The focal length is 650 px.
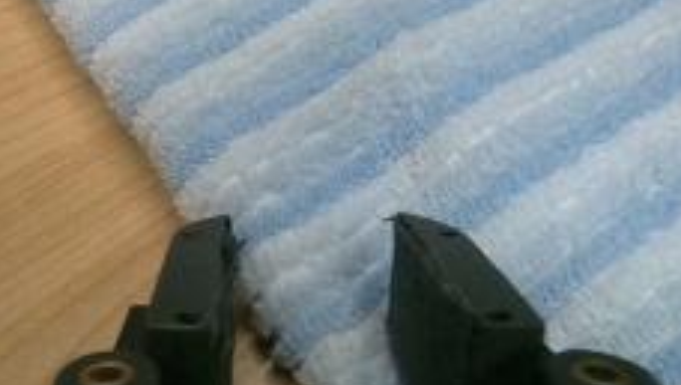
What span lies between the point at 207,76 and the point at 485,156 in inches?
1.94

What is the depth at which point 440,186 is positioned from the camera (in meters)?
0.107

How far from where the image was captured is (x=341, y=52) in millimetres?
120

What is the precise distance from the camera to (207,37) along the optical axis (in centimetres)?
11.9

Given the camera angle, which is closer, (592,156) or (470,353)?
(470,353)

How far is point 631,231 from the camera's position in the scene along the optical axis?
0.109 m

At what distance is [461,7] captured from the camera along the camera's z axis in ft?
0.435

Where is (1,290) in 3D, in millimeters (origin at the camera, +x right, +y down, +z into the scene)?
(-60, 17, 107)

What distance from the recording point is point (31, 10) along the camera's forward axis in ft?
0.476

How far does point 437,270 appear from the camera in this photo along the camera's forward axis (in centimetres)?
8.2

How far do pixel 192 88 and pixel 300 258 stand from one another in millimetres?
37

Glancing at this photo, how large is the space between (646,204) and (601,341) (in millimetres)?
26

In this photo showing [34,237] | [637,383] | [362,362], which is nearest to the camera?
[637,383]

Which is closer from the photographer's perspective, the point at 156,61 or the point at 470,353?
the point at 470,353

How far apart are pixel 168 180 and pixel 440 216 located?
45 mm

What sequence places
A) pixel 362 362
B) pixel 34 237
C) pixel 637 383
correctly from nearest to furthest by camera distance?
1. pixel 637 383
2. pixel 362 362
3. pixel 34 237

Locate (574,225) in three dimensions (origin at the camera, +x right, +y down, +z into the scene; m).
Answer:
(0.036, 0.005, 0.107)

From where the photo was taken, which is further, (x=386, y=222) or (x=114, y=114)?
(x=114, y=114)

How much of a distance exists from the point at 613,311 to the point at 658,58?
0.058 m

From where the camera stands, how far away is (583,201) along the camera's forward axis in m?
0.109

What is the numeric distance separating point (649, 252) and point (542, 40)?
46mm

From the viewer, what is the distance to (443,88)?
118 millimetres

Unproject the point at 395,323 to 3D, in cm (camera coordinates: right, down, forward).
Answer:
(0.8, 1.9, 9.3)
